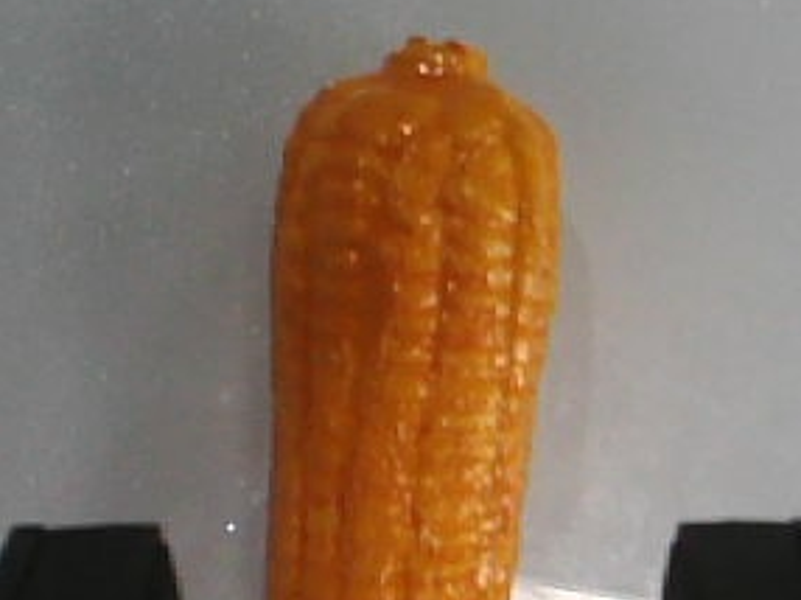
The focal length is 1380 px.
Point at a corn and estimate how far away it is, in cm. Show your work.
Location: (418, 180)
Edge pixels: (273, 480), (522, 493)
Apparent span = sqrt((522 - 273)^2 + (493 - 480)^2) = 249 px
Physical span: about 3.7 cm
Distance = focal length * physical span / apparent span = 1380 * 3.7 / 249 = 20.5 cm
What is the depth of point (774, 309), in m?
0.238
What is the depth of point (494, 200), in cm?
19.3
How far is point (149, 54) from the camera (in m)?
0.237
